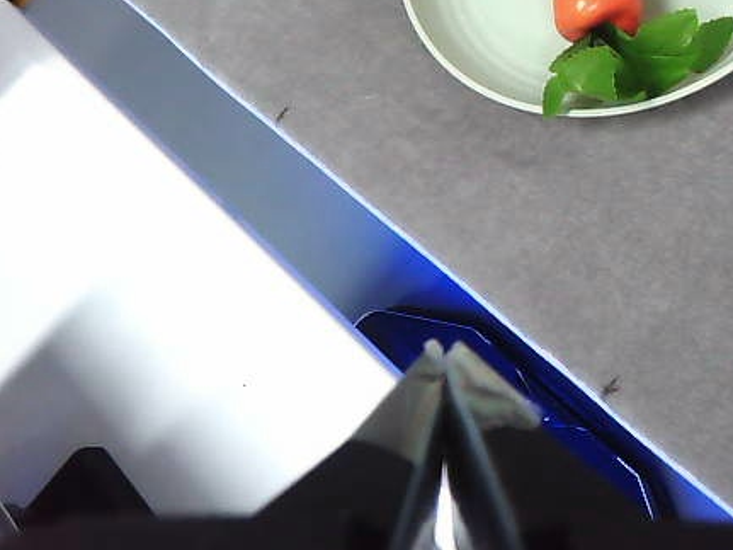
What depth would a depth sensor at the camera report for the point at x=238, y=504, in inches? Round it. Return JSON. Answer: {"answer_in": 15}
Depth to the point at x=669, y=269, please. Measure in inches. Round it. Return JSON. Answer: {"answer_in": 13}
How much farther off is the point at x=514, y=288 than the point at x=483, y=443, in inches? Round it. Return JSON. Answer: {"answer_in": 10}
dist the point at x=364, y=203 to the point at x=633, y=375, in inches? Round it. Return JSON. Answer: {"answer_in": 6}
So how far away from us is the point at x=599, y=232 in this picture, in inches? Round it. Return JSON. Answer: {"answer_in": 13}
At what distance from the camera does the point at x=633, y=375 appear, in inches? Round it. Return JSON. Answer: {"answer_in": 12}
